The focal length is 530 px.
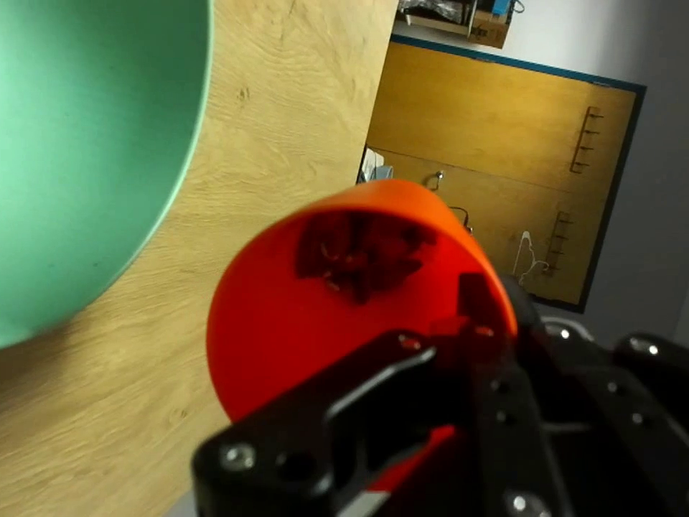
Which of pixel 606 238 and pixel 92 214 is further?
pixel 606 238

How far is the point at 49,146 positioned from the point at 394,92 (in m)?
3.430

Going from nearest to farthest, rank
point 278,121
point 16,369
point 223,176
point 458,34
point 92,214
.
point 92,214 < point 16,369 < point 223,176 < point 278,121 < point 458,34

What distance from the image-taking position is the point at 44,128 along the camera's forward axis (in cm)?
18.9

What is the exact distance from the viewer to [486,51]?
3367 mm

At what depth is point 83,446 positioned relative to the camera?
0.298 m

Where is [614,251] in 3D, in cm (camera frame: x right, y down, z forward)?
(190.2, -4.8, 357.6)

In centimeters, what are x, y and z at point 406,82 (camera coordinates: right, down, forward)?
(40.8, -114.5, 341.0)

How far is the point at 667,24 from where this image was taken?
133.64 inches

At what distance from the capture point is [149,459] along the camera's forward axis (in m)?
0.380

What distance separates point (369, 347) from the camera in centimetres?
11.9

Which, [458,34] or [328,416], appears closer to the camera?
[328,416]

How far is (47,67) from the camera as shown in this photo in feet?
0.616

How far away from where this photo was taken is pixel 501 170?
3.439 meters

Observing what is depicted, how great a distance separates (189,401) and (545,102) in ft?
11.368

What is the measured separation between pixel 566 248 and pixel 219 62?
11.459 ft

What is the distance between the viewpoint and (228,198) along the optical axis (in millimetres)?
401

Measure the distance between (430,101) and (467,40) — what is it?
458mm

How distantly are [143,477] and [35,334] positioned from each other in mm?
272

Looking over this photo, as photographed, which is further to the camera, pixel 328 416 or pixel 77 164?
pixel 77 164

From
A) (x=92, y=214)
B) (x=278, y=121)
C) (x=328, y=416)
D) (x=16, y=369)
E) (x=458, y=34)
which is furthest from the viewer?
(x=458, y=34)

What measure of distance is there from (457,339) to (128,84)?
15.0 cm

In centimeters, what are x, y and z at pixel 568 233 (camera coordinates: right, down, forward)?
(151.0, -17.2, 344.2)
